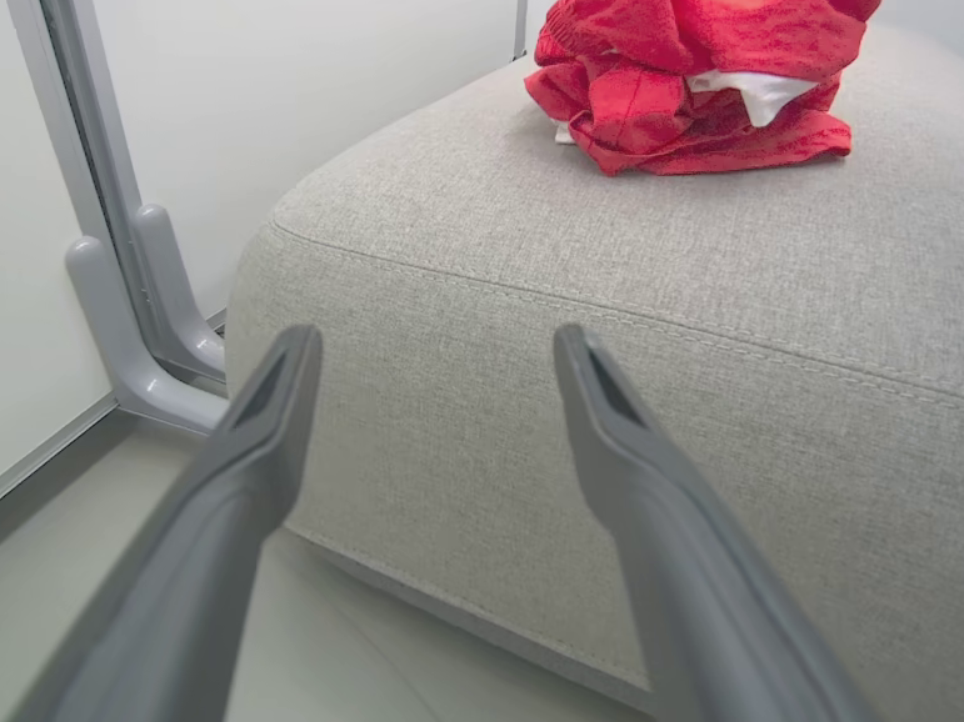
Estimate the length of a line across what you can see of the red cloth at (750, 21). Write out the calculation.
Physical span ≈ 15.9 cm
Edges: (547, 21), (865, 21)
Apparent span = 865 − 547 = 318 px
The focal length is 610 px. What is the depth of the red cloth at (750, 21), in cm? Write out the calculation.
Distance = focal length × physical span ÷ apparent span = 610 × 15.9 ÷ 318 = 30.5 cm
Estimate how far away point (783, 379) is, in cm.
24.7
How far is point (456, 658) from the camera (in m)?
0.47
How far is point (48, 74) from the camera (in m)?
0.49
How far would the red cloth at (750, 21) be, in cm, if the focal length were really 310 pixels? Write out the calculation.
Distance = focal length × physical span ÷ apparent span = 310 × 15.9 ÷ 318 = 15.5 cm
